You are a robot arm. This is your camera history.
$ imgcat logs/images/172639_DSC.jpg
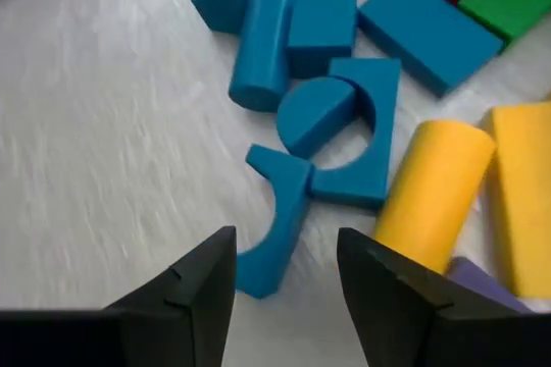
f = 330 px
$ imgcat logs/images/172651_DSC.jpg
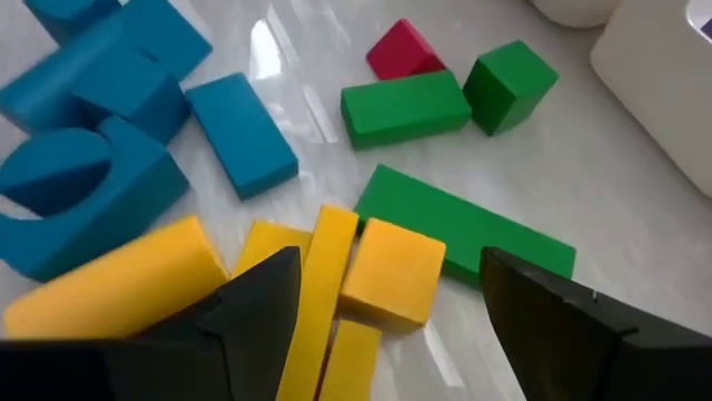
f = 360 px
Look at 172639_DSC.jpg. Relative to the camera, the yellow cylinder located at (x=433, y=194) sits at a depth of 4.7 inches.
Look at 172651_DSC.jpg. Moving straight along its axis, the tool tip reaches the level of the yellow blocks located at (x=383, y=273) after 0.4 inches.
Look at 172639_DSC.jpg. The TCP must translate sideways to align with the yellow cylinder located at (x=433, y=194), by 2.1 inches right.
